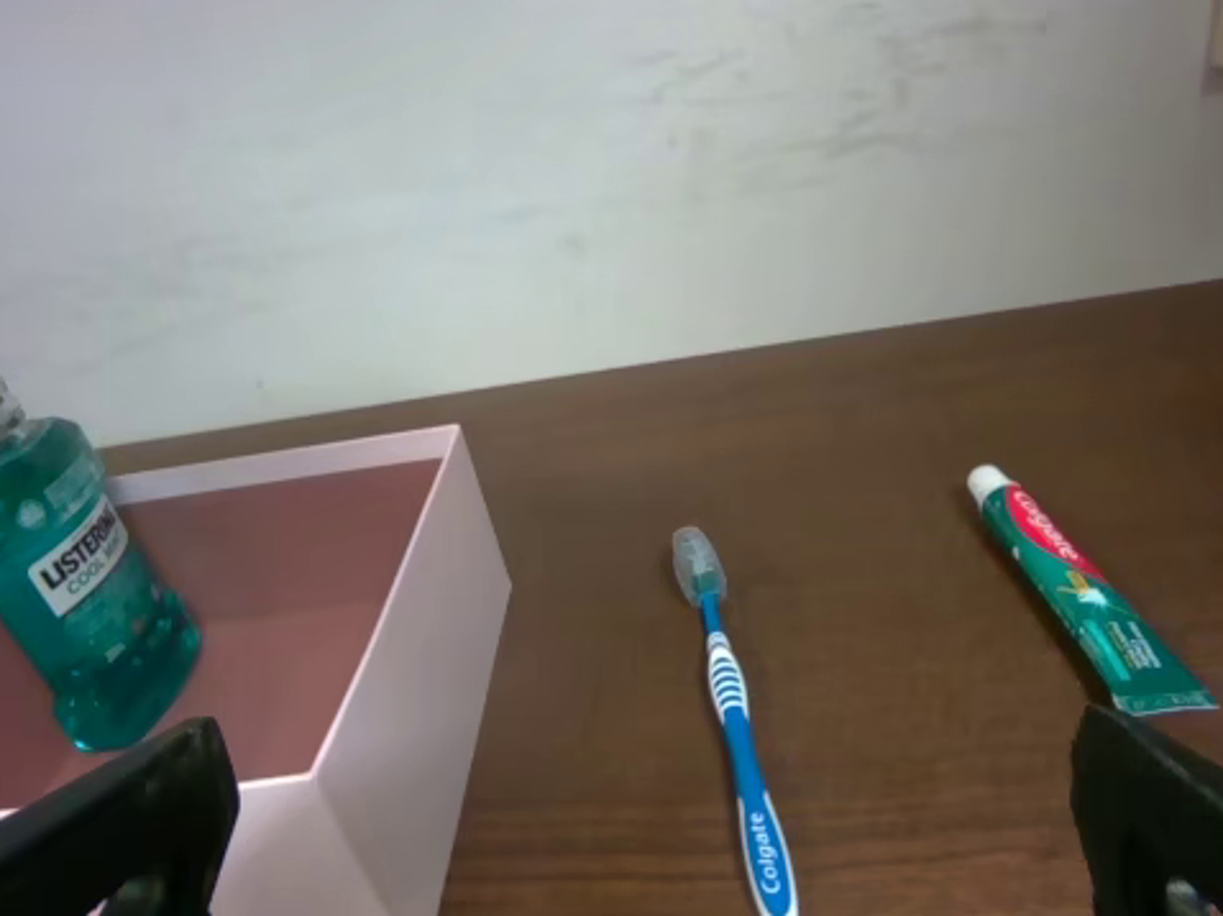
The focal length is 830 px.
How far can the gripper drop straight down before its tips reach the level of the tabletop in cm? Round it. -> I'd estimate 17 cm.
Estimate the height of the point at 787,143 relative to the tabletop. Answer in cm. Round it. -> Its height is 14 cm.
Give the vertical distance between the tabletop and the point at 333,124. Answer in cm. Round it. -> It's 20 cm up.
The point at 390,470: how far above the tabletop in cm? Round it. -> Its height is 8 cm.
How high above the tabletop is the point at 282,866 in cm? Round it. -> It's 7 cm up.
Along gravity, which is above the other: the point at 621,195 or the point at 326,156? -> It's the point at 326,156.
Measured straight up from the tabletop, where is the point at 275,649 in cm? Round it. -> It's 0 cm up.
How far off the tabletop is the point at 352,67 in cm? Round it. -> It's 24 cm up.
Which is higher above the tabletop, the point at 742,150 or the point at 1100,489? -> It's the point at 742,150.
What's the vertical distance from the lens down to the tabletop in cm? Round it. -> The camera is at 24 cm.
